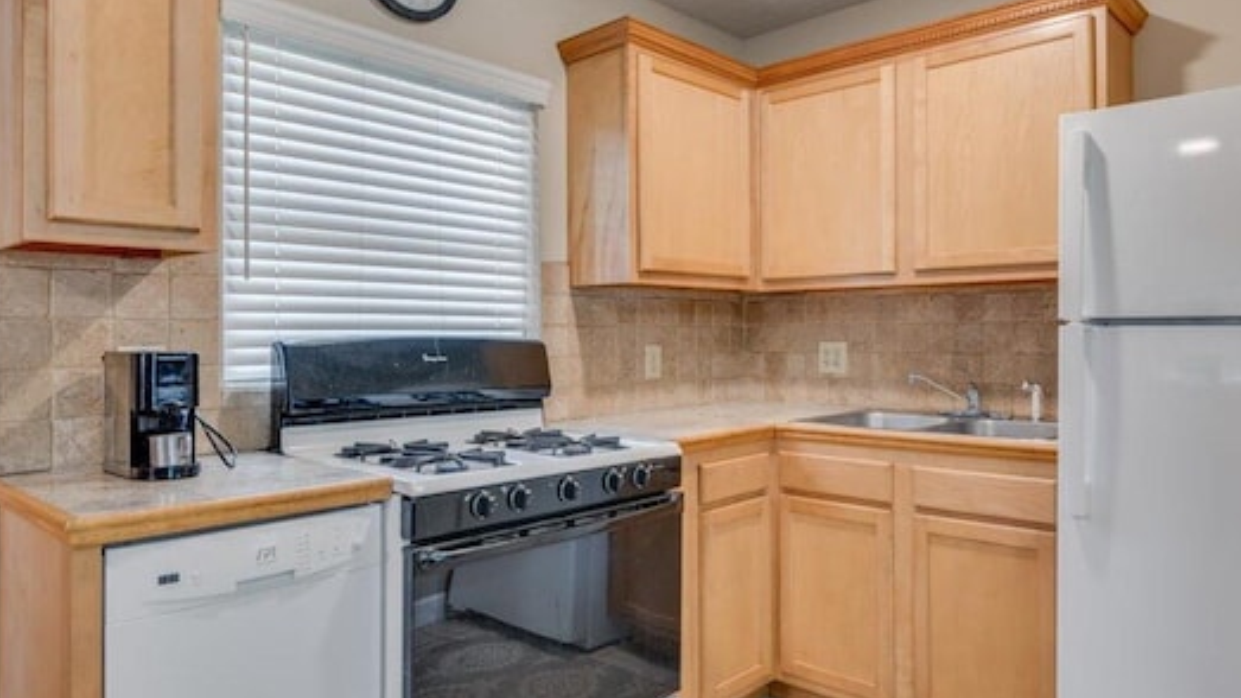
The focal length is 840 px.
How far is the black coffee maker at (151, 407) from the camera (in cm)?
165.3
